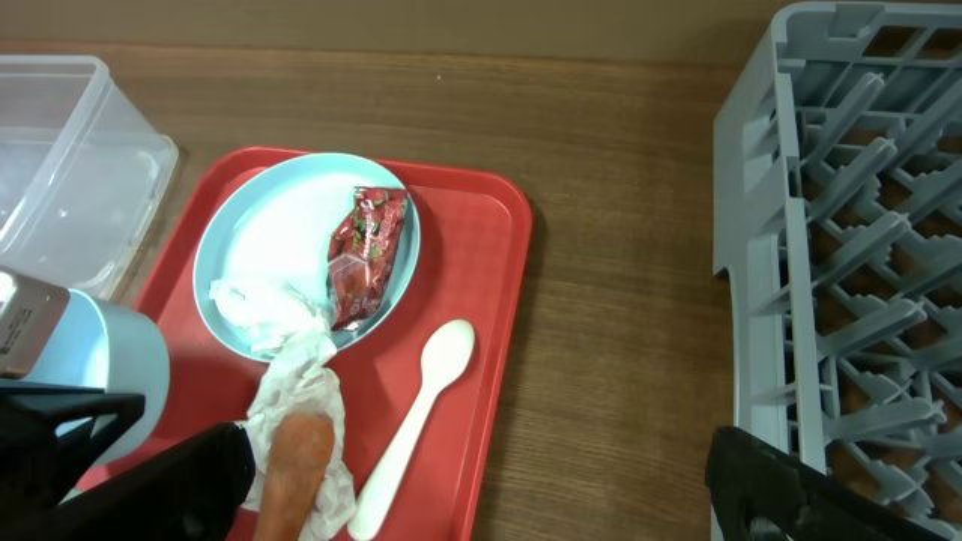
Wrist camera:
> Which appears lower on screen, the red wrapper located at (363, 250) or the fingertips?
The fingertips are lower in the image.
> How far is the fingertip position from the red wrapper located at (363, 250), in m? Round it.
0.30 meters from the fingertips.
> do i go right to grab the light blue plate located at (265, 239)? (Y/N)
N.
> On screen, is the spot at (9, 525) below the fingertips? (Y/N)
Y.
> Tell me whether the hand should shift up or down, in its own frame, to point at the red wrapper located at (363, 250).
It's down in the gripper's frame.
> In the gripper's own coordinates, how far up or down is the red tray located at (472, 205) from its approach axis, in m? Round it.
Move the gripper 0.05 meters down.
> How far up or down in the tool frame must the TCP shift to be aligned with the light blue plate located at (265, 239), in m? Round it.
It's 0.08 meters down in the gripper's frame.
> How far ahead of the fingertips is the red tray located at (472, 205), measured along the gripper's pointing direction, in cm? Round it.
That'd be 32 centimeters.
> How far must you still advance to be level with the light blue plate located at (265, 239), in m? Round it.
Still 0.31 meters.
